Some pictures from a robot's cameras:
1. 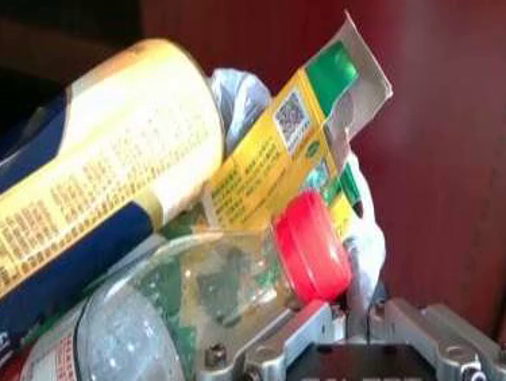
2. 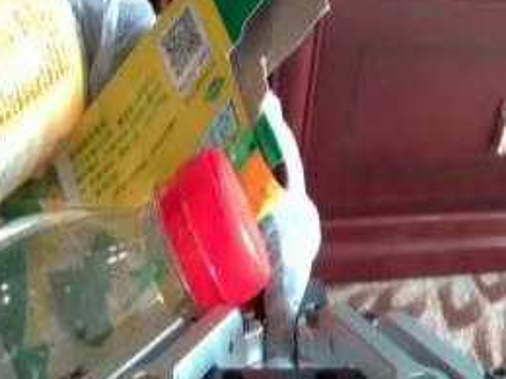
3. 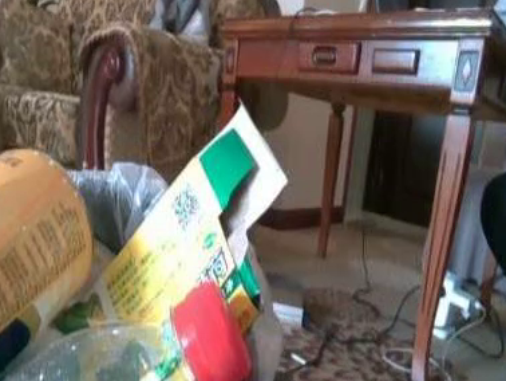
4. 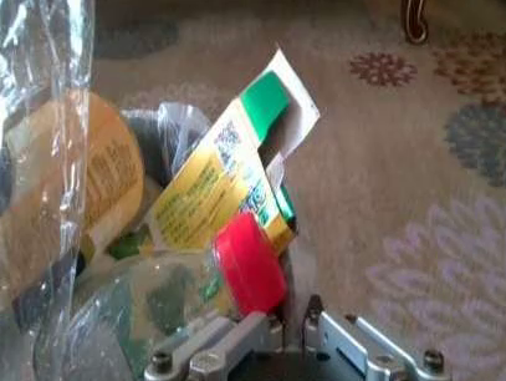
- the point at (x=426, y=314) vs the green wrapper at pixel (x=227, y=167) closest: the green wrapper at pixel (x=227, y=167)
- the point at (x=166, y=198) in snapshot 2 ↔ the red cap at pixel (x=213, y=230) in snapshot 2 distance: 1.5 centimeters
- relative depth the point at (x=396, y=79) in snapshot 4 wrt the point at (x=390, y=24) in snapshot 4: -32.6 centimeters
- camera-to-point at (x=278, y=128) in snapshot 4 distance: 20.6 centimeters
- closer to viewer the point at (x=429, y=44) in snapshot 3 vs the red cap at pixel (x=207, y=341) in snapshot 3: the red cap at pixel (x=207, y=341) in snapshot 3
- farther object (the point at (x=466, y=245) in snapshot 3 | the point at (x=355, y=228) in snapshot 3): the point at (x=355, y=228) in snapshot 3
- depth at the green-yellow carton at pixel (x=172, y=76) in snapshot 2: 22.0 centimeters
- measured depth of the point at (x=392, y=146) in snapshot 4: 97.2 centimeters
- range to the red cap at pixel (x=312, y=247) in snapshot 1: 16.4 centimeters
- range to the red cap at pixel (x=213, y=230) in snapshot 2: 16.5 centimeters
